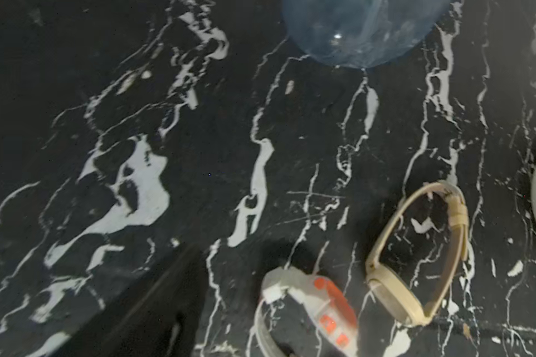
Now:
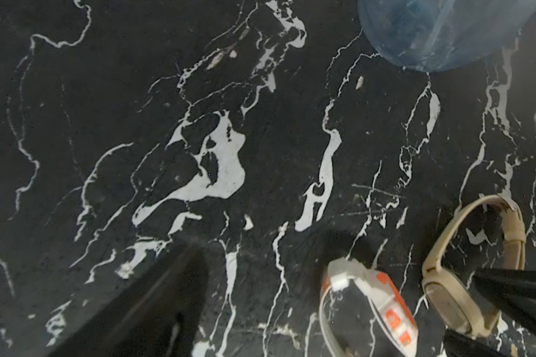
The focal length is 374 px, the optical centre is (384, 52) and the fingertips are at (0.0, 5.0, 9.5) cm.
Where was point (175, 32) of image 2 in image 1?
[78, 58]
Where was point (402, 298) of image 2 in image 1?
[345, 298]
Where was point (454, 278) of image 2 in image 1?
[392, 272]
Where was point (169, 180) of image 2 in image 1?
[83, 215]
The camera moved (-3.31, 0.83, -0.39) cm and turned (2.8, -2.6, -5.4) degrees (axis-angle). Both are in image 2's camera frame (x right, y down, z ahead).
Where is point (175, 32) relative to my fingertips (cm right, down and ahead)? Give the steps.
Match in image 1: (78, 58)
Lens distortion: small
Without the rotation = (78, 58) rotated by (-2.8, 2.6, 5.4) degrees = (105, 49)
Parallax in x = 105 - 175 = -70 px
Pixels from centre = 105 - 384 = -279 px
Depth = (focal length × move right - pixels from centre × move ahead) / parallax = (374 × (-3.31) - (-279) × (-0.39)) / (-70) = (-1237.94 - 108.81) / (-70) = -1346.75 / (-70) = 19.2 cm
Right of the camera = (x - centre x) × depth / focal length = (175 - 384) × 19.2 / 374 = -10.7 cm
Down from the camera = (y - centre y) × depth / focal length = (32 - 52) × 19.2 / 374 = -1.0 cm
Offset = (right, down, depth) - fingertips = (-10.7, -1.0, 19.2) - (0.0, 5.0, 9.5) = (-10.7, -6.0, 9.7) cm
Between the fingers? no
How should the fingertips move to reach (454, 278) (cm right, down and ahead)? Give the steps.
Match in image 1: (392, 272)
Lens distortion: small
Without the rotation = (392, 272) rotated by (-2.8, 2.6, 5.4) degrees = (387, 298)
Parallax in x = 387 - 454 = -67 px
Pixels from centre = 387 - 384 = 3 px
Depth = (focal length × move right - pixels from centre × move ahead) / parallax = (374 × (-3.31) - 3 × (-0.39)) / (-67) = (-1237.94 - (-1.17)) / (-67) = -1236.77 / (-67) = 18.5 cm
Right of the camera ≈ 3.5 cm
Down from the camera ≈ 10.5 cm
Offset = (right, down, depth) - fingertips = (3.5, 10.5, 18.5) - (0.0, 5.0, 9.5) = (3.5, 5.5, 9.0) cm
Between the fingers? no
